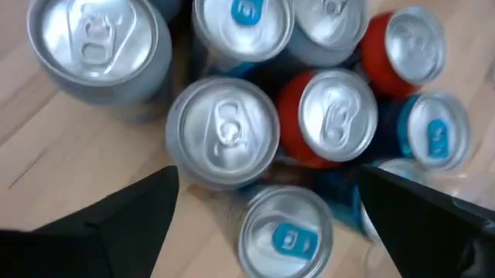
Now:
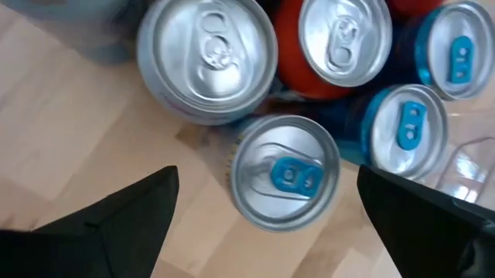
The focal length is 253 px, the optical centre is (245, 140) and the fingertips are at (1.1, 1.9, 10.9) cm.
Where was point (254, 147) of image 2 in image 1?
[259, 214]
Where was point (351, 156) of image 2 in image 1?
[346, 220]
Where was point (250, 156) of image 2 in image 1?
[256, 222]
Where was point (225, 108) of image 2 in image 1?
[233, 179]
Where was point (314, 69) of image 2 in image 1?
[311, 145]
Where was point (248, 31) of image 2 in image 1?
[257, 116]
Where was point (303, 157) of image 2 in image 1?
[301, 224]
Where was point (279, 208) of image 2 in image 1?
[280, 270]
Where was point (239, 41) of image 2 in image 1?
[249, 124]
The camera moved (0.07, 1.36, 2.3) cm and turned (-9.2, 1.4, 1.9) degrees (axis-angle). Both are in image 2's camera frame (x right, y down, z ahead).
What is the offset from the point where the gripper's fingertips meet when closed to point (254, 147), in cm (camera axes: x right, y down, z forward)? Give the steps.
In image 1: (259, 214)
Lens distortion: small
Corrected for the turn = (259, 214) rotated by (9.2, -1.4, -1.9) degrees = (254, 171)
Disparity in y = 171 - 147 = 24 px
Pixels from centre = 171 - 140 = 31 px
Depth = (focal length * move down - pixels from centre * move ahead) / disparity = (253 * 1.36 - 31 * 2.3) / 24 = (344.08 - 71.3) / 24 = 272.78 / 24 = 11.4 cm
Right of the camera = (x - centre x) * depth / focal length = (254 - 245) * 11.4 / 253 = 0.4 cm
Down from the camera = (y - centre y) * depth / focal length = (147 - 140) * 11.4 / 253 = 0.3 cm
From the fingertips = (right, down, depth) - fingertips = (0.4, 0.3, 11.4) - (1.1, 1.9, 10.9) = (-0.7, -1.6, 0.5) cm
Between the fingers? maybe
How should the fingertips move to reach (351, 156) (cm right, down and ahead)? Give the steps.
In image 1: (346, 220)
Lens distortion: small
Corrected for the turn = (346, 220) rotated by (9.2, -1.4, -1.9) degrees = (337, 174)
Disparity in y = 174 - 156 = 18 px
Pixels from centre = 174 - 140 = 34 px
Depth = (focal length * move down - pixels from centre * move ahead) / disparity = (253 * 1.36 - 34 * 2.3) / 18 = (344.08 - 78.2) / 18 = 265.88 / 18 = 14.8 cm
Right of the camera = (x - centre x) * depth / focal length = (351 - 245) * 14.8 / 253 = 6.2 cm
Down from the camera = (y - centre y) * depth / focal length = (156 - 140) * 14.8 / 253 = 0.9 cm
From the fingertips = (right, down, depth) - fingertips = (6.2, 0.9, 14.8) - (1.1, 1.9, 10.9) = (5.1, -1.0, 3.9) cm
Between the fingers? no
